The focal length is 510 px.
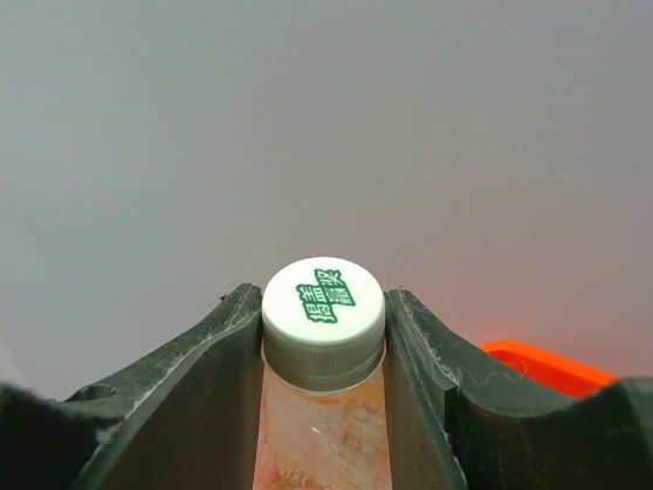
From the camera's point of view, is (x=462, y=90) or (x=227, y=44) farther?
(x=227, y=44)

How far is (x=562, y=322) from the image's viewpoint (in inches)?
22.51

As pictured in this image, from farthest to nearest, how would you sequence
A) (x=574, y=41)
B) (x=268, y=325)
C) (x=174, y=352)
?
(x=574, y=41), (x=268, y=325), (x=174, y=352)

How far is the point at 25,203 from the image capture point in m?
0.686

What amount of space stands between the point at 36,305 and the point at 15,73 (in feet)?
1.103

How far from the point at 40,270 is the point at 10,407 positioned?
2.606 feet

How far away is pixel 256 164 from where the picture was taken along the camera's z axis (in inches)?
22.67

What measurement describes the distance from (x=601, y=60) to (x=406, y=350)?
1.460ft

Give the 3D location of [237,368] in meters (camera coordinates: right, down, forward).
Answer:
(-0.018, 0.025, 0.103)

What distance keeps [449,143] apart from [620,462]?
499mm

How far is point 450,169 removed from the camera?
52.0 centimetres

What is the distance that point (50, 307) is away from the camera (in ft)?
2.476

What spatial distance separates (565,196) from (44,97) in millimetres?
598

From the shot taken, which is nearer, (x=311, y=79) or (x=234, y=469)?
(x=234, y=469)

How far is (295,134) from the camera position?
1.799 ft

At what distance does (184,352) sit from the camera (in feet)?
0.307

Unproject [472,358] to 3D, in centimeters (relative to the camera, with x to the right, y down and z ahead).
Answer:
(2.6, 2.0, 9.2)

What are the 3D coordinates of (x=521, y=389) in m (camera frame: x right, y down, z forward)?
(0.029, 0.022, 0.076)

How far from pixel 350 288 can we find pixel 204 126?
49.6 centimetres

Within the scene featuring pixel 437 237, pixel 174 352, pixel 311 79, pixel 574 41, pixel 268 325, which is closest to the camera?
pixel 174 352

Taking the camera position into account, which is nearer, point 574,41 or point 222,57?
point 574,41

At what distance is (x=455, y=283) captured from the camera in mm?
582

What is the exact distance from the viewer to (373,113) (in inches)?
20.37
